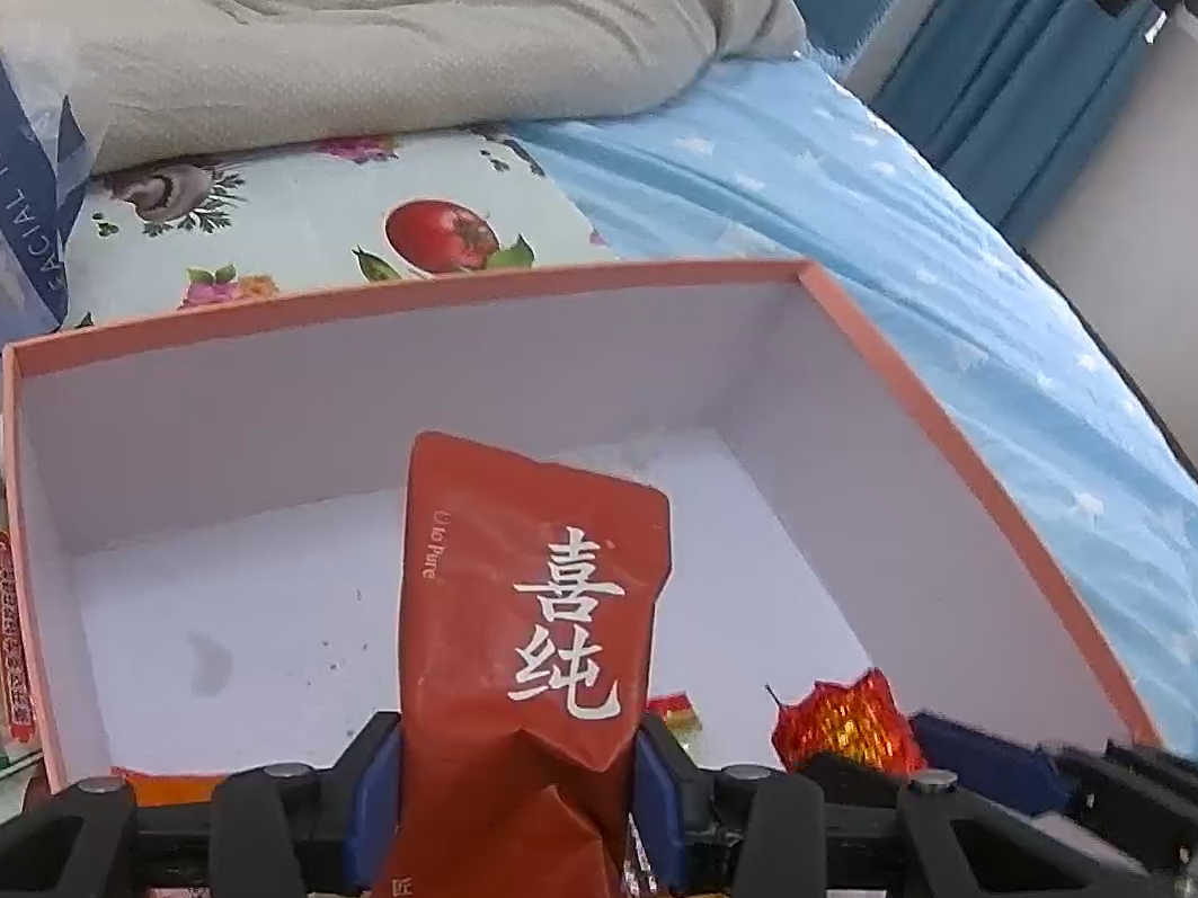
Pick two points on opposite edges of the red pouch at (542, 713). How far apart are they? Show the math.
Real span ≈ 4.2 cm
Endpoints: (401, 697), (637, 724)
Span in the image = √((637 - 401)² + (724 - 697)²) = 238 px
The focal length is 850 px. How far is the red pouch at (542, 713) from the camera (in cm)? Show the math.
Depth = focal length × real span / span in the image = 850 × 4.2 / 238 = 15.0 cm
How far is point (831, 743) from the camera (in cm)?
21.6
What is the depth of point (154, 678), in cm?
29.1
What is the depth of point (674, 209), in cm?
54.9
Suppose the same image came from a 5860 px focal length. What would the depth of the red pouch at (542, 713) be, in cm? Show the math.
Depth = focal length × real span / span in the image = 5860 × 4.2 / 238 = 103.4 cm
